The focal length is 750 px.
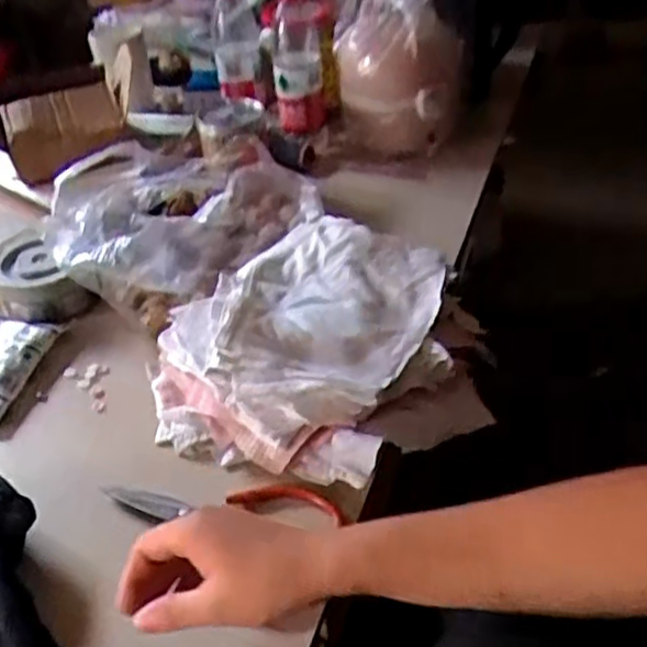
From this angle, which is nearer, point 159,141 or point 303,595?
point 303,595

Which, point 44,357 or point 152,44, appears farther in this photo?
point 152,44

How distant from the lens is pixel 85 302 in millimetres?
767

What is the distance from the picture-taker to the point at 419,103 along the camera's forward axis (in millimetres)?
943

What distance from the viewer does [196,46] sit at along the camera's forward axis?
115.8 centimetres

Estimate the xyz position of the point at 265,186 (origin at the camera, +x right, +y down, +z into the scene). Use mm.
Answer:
(-64, -151, 831)

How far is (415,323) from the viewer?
2.096 feet

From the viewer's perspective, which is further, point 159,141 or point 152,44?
point 152,44

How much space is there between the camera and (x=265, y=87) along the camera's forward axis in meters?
1.036

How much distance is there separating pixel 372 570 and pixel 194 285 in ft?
1.320

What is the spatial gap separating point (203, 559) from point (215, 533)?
0.016m

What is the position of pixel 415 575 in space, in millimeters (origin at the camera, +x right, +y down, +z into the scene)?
(51, 139, 414)

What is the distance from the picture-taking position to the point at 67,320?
30.74 inches

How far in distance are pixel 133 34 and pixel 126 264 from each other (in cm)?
58.1

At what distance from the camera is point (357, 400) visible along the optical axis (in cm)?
57.5

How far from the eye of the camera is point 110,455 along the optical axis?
25.14 inches

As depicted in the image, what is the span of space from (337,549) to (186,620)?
10.0cm

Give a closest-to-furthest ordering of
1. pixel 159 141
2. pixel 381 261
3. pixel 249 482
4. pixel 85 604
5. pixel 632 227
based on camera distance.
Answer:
pixel 85 604, pixel 249 482, pixel 381 261, pixel 159 141, pixel 632 227

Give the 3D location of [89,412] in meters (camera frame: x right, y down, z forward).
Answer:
(-0.211, 0.080, 0.678)

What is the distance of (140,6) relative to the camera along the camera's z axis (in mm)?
1110

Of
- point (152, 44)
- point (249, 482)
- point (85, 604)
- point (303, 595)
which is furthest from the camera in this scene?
point (152, 44)

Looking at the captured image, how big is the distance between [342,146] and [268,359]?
0.475 m

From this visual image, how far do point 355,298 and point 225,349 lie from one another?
0.127 metres
